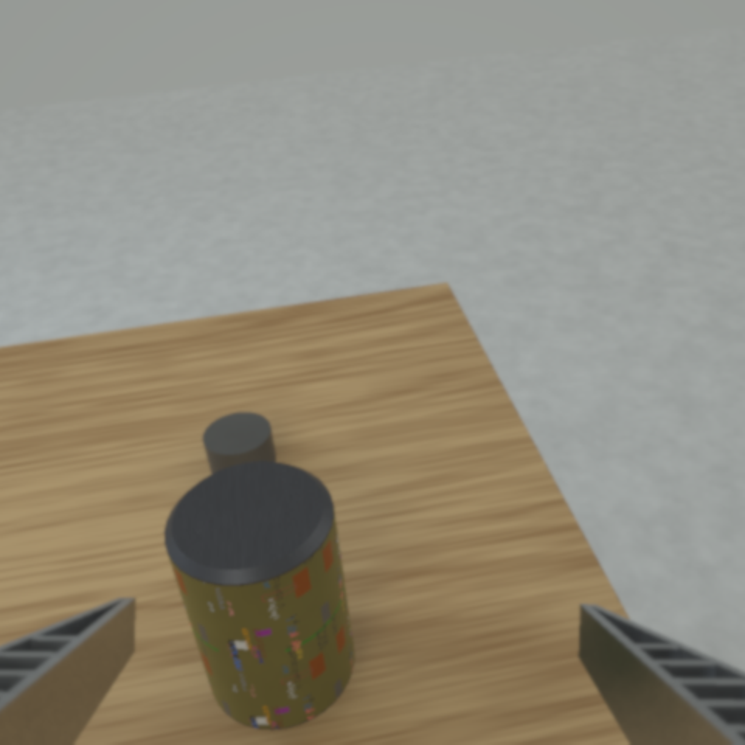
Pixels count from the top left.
Input: Determine the displacement, expressed in the gripper frame, that brings the fingertips to the cylinder at x=238, y=440. Give it in inches.
Output: left: 3.3 inches, up: 0.0 inches and forward: 13.9 inches
Input: does the gripper's pointing line pass within 2 inches of the spot at pixel x=179, y=581
Output: no
Input: Moving forward 12 inches along where it's aimed, does the hand stay short of the can at x=264, y=592?
Output: no
Input: Side offset from my fingertips to the can at x=264, y=592? Give it in inches.
Output: left: 1.5 inches
Input: What is the lateral distance, with direction, from the gripper tips to the spot at pixel x=72, y=495? Give it in inches.
Output: left: 7.7 inches
Input: What's the spacing between the jaw tips and the spot at pixel x=50, y=517? Give it in inches.
Output: 15.8 inches
Input: How far does the TCP still need to travel forward to reach the level of the spot at pixel x=179, y=581? Give it in inches.
Output: 6.4 inches
